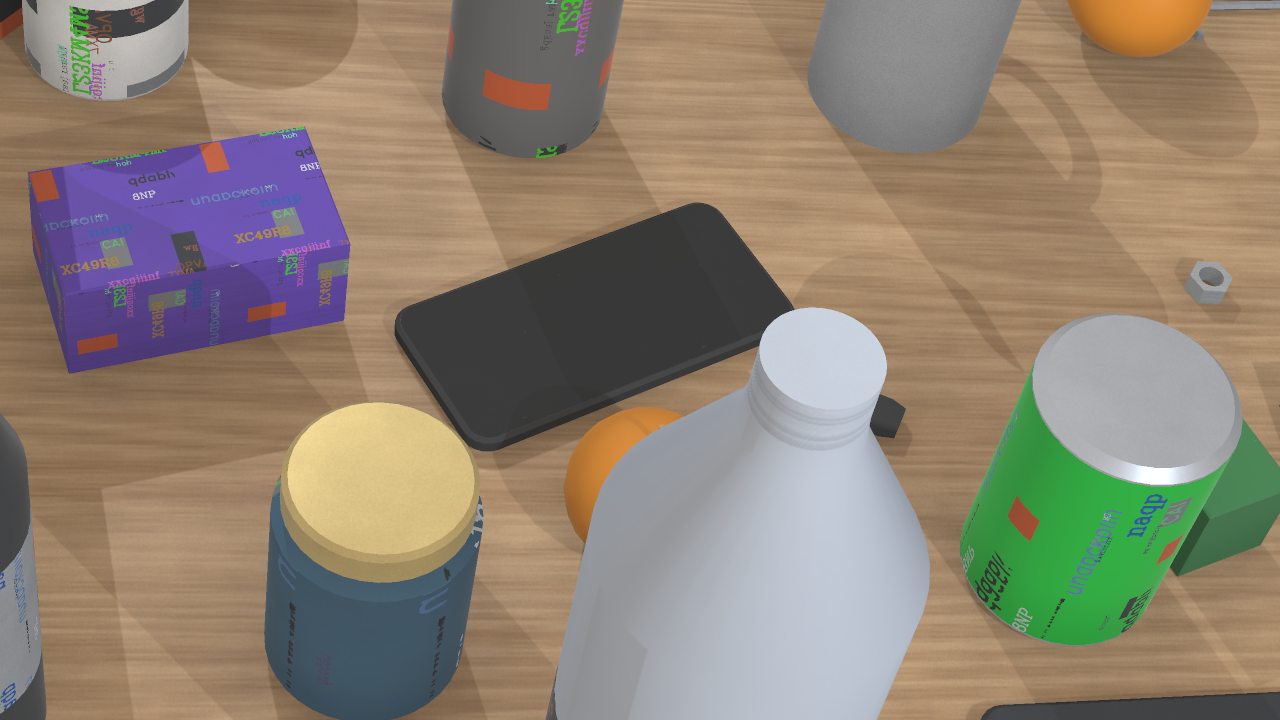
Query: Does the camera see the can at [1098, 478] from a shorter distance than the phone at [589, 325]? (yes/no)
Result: yes
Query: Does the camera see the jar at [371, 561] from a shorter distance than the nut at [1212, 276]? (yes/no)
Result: yes
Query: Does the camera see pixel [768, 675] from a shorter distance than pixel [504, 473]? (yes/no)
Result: yes
